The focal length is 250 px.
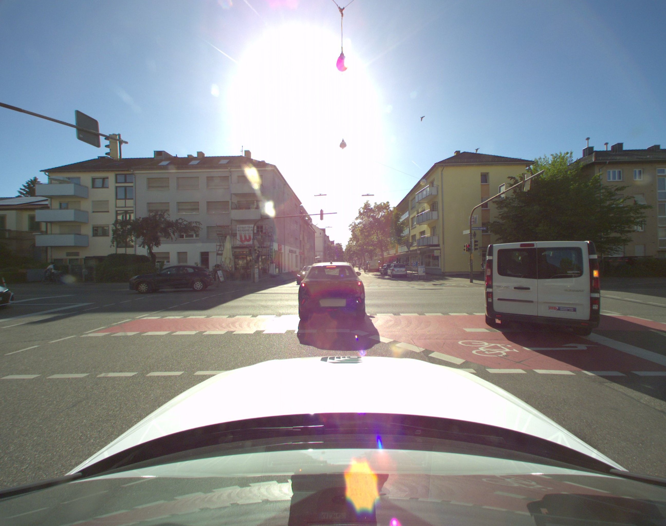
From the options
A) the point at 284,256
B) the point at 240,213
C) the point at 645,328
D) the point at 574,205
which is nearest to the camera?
the point at 645,328

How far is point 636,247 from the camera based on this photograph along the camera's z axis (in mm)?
26985

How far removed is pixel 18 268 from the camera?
81.8 ft

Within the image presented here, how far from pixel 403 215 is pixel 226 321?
41475 millimetres

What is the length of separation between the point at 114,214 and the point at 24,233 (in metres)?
10.7

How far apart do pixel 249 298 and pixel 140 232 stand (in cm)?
1561

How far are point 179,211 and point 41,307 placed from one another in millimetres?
21095

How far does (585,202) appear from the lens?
1801 cm

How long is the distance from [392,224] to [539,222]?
1624 centimetres

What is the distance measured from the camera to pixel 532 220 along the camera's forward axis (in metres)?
20.8

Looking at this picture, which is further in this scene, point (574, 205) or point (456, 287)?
point (574, 205)

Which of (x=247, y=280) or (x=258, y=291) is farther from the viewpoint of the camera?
(x=247, y=280)

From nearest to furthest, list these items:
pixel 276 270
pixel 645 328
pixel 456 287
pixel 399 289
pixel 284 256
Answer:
pixel 645 328 → pixel 399 289 → pixel 456 287 → pixel 276 270 → pixel 284 256

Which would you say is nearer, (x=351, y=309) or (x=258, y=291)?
(x=351, y=309)

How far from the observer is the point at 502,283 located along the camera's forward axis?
5294 mm

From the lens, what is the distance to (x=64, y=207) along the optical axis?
98.1 feet

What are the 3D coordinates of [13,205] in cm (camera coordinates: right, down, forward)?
(-3930, -676, 3018)

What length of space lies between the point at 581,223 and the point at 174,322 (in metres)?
26.6

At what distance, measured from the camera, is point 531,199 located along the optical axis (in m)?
20.8

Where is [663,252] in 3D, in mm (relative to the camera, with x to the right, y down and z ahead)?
(35456, -1007, 27128)

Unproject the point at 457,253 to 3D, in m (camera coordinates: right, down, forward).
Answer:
(13.12, -0.87, 27.37)

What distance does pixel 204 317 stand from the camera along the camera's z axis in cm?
723

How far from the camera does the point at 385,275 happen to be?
30.2 metres
